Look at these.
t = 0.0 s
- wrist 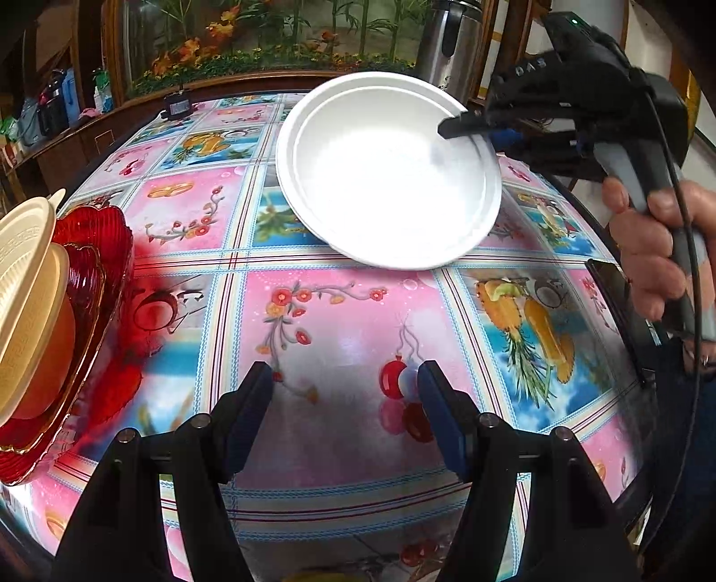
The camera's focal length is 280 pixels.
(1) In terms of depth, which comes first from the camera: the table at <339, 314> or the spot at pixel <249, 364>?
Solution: The spot at pixel <249, 364>.
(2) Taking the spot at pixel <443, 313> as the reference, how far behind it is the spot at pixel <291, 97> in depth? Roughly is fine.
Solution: 31 cm.
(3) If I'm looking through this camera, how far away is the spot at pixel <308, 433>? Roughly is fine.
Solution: 11 cm.
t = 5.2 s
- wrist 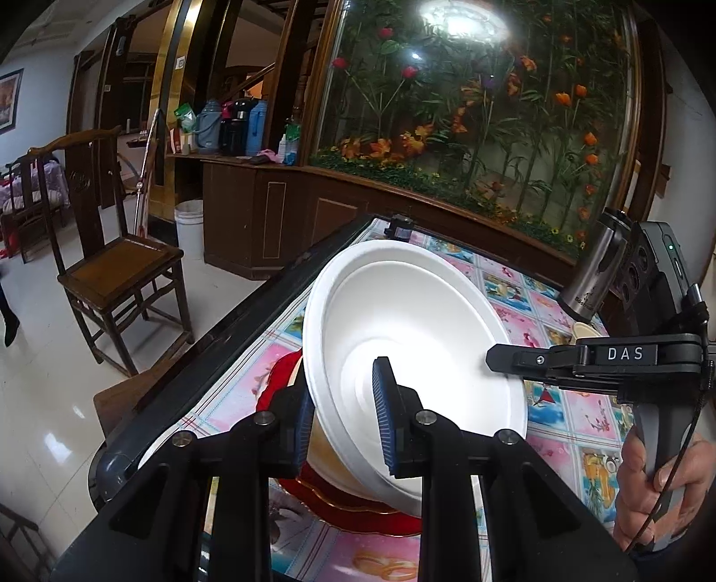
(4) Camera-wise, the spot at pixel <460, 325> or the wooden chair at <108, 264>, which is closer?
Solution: The spot at pixel <460, 325>.
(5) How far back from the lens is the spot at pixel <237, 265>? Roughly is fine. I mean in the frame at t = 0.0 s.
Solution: 17 cm.
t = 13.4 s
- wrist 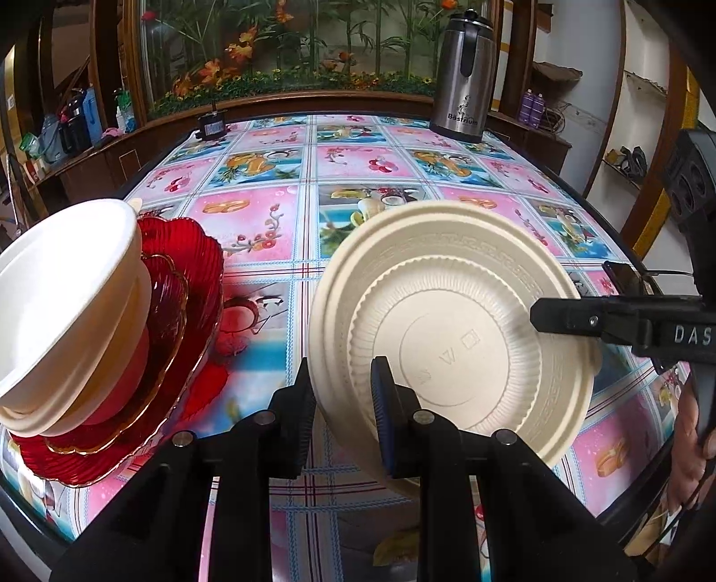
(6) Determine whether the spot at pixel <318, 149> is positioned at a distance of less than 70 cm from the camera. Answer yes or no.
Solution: Yes.
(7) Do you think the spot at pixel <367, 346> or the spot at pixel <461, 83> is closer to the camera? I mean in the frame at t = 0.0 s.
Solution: The spot at pixel <367, 346>.
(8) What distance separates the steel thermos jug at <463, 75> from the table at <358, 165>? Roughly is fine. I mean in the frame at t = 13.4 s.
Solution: 33 cm.
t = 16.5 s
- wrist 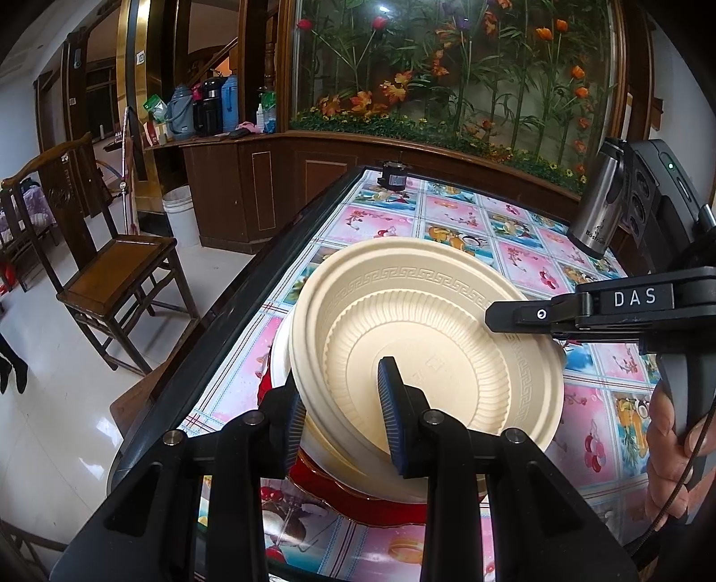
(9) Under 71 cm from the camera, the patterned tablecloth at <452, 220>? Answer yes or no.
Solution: Yes.
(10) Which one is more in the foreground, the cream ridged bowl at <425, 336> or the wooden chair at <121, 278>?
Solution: The cream ridged bowl.
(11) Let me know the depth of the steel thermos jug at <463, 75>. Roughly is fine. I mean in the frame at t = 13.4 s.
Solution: 37 cm.
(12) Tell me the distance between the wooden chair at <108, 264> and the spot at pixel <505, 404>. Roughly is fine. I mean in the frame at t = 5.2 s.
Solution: 117 cm.
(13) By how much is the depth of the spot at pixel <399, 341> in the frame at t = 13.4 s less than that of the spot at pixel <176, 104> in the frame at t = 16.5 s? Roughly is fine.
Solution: 98 cm.
